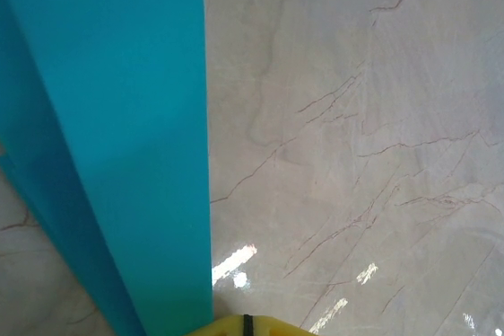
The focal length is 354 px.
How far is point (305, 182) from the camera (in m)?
0.11
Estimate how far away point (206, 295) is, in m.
0.08
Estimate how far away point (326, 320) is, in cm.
11.7
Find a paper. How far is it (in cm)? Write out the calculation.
Position in the image: (133, 146)
Endpoints: (4, 170), (208, 165)
Apparent size = √((208 − 4)² + (170 − 165)²) = 204 px
Real size ≈ 3.9 cm
Distance from the camera = focal length × real size ÷ apparent size = 354 × 3.9 ÷ 204 = 6.8 cm
